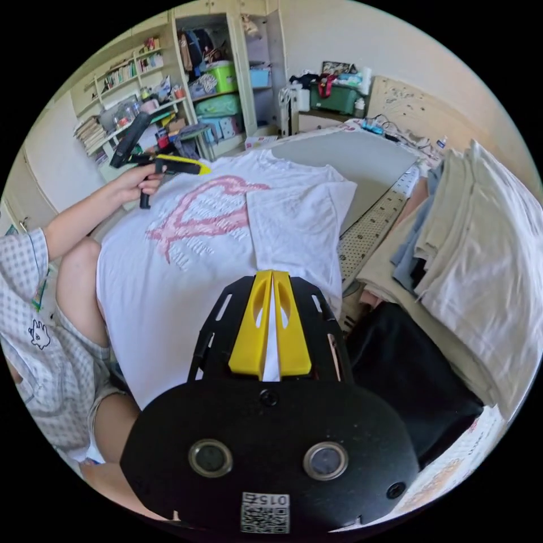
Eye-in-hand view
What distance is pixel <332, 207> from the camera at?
about 60.5 centimetres

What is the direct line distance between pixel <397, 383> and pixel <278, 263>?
about 45.0 centimetres

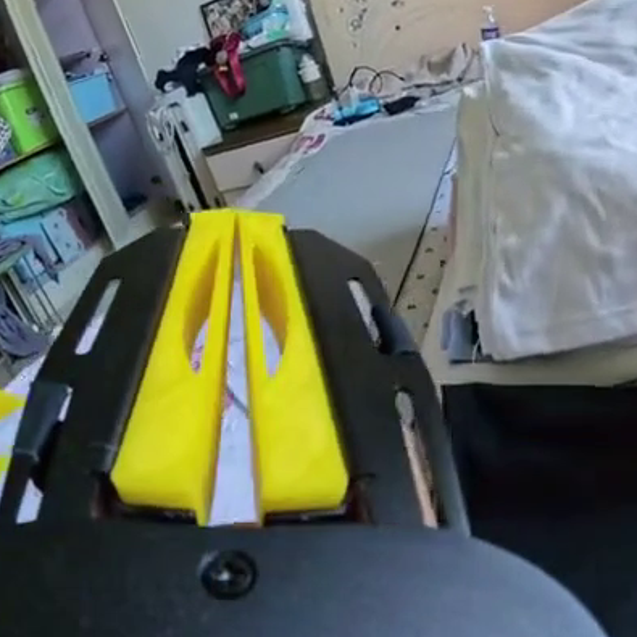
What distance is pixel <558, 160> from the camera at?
about 53.2 centimetres

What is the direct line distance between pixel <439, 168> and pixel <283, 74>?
about 281.1 centimetres

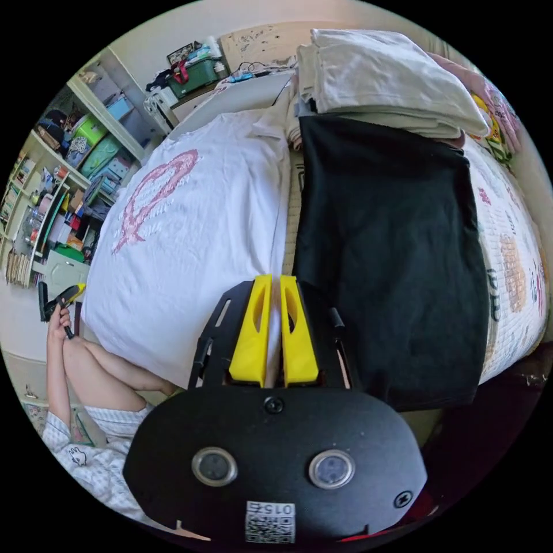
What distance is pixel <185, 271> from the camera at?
about 41.1 centimetres

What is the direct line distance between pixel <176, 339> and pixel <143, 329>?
about 16.0 centimetres

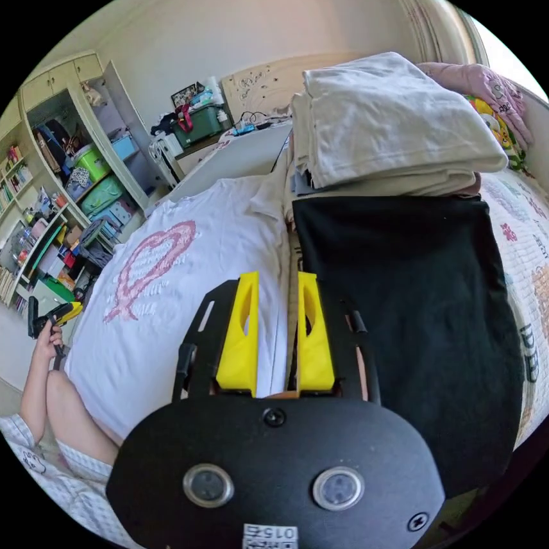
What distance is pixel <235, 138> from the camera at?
about 226.4 centimetres

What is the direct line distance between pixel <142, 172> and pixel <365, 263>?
about 618.8 centimetres

